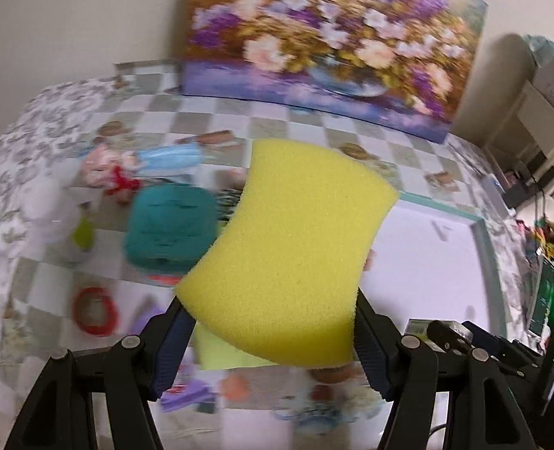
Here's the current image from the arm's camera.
Question: camera to the yellow sponge at <290, 254> distance pls
Report lengths in m. Leave out the unit.
Answer: 0.098

Question: How much distance separates the camera from the bench at <311, 136> in m? Leave out the unit.
Answer: 0.429

Question: Report the depth value at the point at <183, 387>. Report lengths in m. Leave out the unit.
Answer: 0.191

Question: What distance is there between the bench at <311, 136> and the white tray at <476, 224> in m? Leave out the unit.
Answer: 0.355

Question: In this picture, how far from the camera is the point at <443, 220> in m? Leave out the unit.
Answer: 0.385

Question: Kindly provide the distance between the teal box at <167, 229> and the point at <394, 59>. Report lengths in m. Leave out the unit.
Answer: 0.495

Question: Let me know the depth of the white tray at <476, 224>. Report lengths in m. Leave out the unit.
Answer: 0.384

